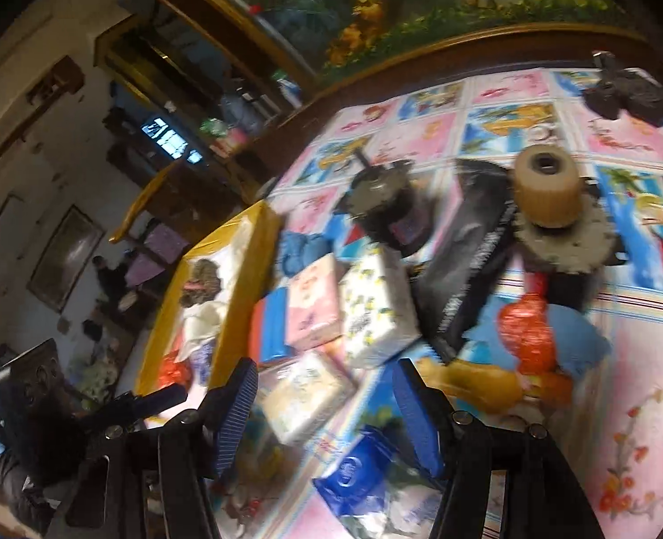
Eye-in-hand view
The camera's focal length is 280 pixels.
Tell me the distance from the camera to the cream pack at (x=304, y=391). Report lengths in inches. approx. 7.2 inches
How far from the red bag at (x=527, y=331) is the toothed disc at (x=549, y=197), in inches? approx. 2.6 inches
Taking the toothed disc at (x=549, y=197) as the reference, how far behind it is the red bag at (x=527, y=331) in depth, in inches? approx. 1.1 inches
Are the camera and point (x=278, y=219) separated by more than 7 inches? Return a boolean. true
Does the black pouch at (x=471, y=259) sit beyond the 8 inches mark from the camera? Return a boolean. false
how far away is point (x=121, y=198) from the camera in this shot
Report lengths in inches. approx. 141.9 inches
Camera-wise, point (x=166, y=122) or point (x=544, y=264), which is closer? point (x=544, y=264)
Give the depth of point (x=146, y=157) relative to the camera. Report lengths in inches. approx. 115.1 inches
